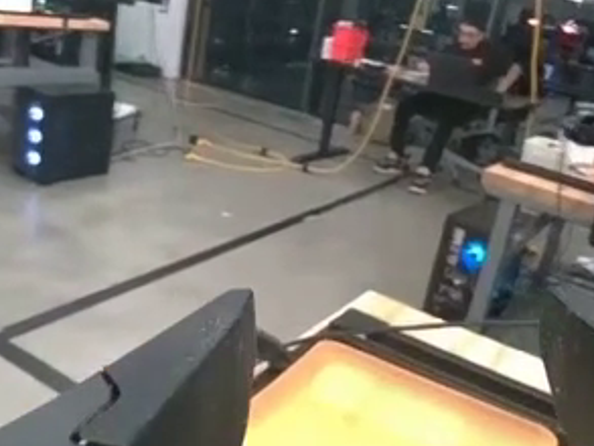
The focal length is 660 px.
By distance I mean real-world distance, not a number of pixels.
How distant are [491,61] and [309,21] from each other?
67.13 inches

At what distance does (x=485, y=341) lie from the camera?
91.1 cm

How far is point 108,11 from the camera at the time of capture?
155.32 inches

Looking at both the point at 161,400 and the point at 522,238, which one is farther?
the point at 522,238

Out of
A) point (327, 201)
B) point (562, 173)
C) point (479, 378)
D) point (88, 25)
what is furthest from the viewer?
point (327, 201)

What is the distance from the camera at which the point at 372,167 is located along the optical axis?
17.467 feet

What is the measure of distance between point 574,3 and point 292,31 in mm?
2264

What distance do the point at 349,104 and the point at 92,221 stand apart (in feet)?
8.701

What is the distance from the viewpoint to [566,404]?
95 mm

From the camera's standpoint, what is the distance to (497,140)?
4.559 meters

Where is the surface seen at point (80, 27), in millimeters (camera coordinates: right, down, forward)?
(-1225, -1115, 3795)

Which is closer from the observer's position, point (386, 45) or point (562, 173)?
point (562, 173)

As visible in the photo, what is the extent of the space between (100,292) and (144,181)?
150.1cm

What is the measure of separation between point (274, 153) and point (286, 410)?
181.81 inches

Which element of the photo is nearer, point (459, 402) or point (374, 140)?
point (459, 402)

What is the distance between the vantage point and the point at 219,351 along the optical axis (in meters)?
0.084

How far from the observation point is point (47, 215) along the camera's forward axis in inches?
131.91

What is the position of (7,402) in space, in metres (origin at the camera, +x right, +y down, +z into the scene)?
(-0.841, 0.522, 1.995)

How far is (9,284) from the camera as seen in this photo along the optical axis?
2.663 metres

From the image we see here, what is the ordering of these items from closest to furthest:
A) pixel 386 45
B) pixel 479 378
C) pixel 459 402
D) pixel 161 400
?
pixel 161 400 → pixel 459 402 → pixel 479 378 → pixel 386 45

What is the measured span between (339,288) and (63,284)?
1193mm

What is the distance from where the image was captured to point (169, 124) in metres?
5.406

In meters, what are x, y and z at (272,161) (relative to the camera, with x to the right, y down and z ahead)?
(-0.174, -0.471, 5.003)
